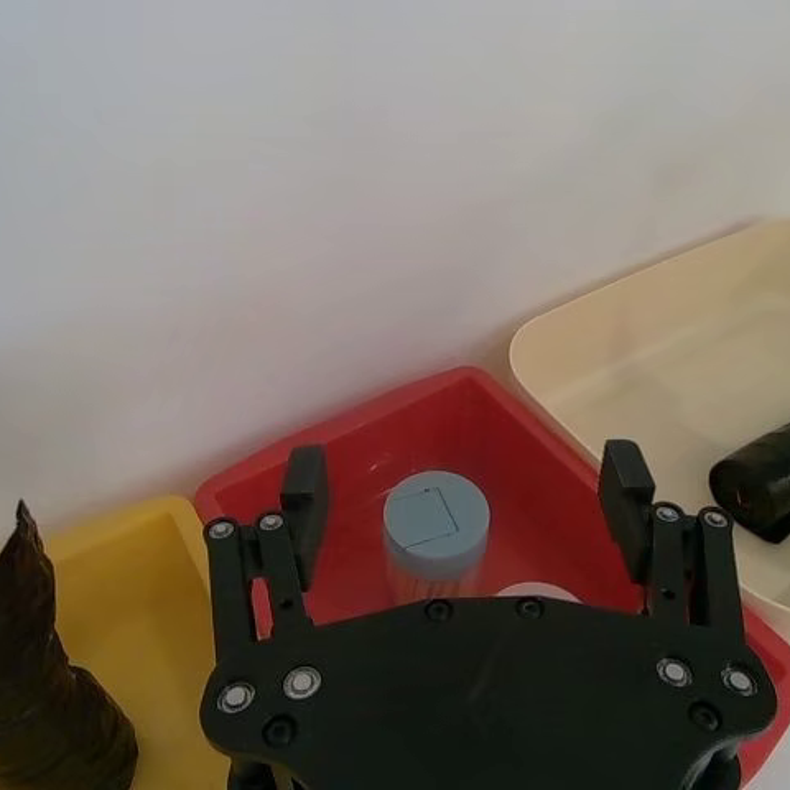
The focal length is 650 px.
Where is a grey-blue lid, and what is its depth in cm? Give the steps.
Position in the image: (435, 514)
Edges: (436, 471), (436, 580)
Apparent span = 580 - 471 = 109 px
True span ≈ 5.3 cm
Depth = focal length * true span / apparent span = 650 * 5.3 / 109 = 31.6 cm
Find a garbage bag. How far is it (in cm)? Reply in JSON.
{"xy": [25, 720], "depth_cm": 21.2}
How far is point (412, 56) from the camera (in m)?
0.297
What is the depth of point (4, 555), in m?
0.188
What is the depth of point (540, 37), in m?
0.333
